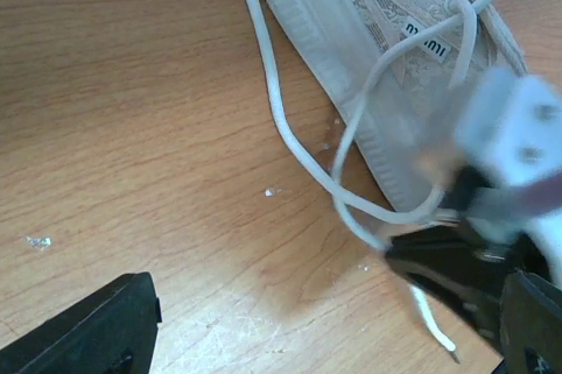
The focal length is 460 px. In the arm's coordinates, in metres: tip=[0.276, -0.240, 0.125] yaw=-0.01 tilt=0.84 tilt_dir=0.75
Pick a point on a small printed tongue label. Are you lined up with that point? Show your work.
Small printed tongue label: pixel (437, 48)
Spot straight below the gripper: (152, 245)
Gap right in the picture ≈ 0.102 m
Gap up in the picture ≈ 0.086 m
Picture right, in the arm's axes = (cos(yaw), sin(yaw)) = (cos(-0.01), sin(-0.01)) = (1.000, -0.010)
Picture up, in the arm's axes = (-sin(yaw), cos(yaw)) = (0.010, 1.000)
Move = gap right × picture right + gap up × picture up = 0.102 × (1.000, -0.010) + 0.086 × (0.010, 1.000) = (0.103, 0.085) m
Goal = tip + move = (0.276, -0.240) + (0.103, 0.085) = (0.379, -0.155) m
Length of the move = √(0.103² + 0.085²) = 0.134 m
Lined up (within 0.02 m)? 0.134 ≥ 0.02, so no
